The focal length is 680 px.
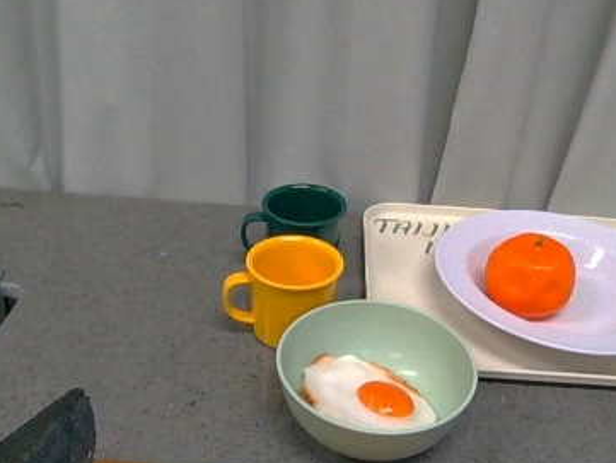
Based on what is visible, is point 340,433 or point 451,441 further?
point 451,441

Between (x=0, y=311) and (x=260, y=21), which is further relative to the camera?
(x=260, y=21)

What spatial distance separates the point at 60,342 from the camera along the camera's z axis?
21.18 inches

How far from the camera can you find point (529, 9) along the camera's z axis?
631mm

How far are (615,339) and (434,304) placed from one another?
5.97 inches

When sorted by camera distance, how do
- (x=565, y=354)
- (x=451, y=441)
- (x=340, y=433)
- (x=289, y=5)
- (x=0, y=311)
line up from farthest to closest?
1. (x=289, y=5)
2. (x=0, y=311)
3. (x=565, y=354)
4. (x=451, y=441)
5. (x=340, y=433)

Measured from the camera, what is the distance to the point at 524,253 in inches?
22.53

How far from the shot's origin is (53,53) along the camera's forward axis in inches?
27.59

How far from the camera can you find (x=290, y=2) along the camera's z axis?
65.6cm

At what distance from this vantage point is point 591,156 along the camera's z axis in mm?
696

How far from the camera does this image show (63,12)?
0.671m

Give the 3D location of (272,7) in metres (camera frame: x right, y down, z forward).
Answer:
(-0.034, -0.211, 0.665)

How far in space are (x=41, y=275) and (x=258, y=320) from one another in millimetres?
224

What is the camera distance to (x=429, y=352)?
486mm

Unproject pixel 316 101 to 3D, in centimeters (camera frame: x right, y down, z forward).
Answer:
(0.9, -12.9, 70.1)

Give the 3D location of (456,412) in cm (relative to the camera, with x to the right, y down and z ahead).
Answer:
(9.0, 10.9, 40.3)

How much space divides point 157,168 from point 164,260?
0.136m

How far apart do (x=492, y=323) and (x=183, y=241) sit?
0.313 meters

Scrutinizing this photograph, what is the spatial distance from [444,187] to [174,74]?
29.9cm

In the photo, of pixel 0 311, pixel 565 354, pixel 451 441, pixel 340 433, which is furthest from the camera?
pixel 0 311

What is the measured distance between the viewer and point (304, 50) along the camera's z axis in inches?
26.64

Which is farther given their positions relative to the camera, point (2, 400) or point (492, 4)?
point (492, 4)

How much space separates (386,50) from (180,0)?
199 millimetres
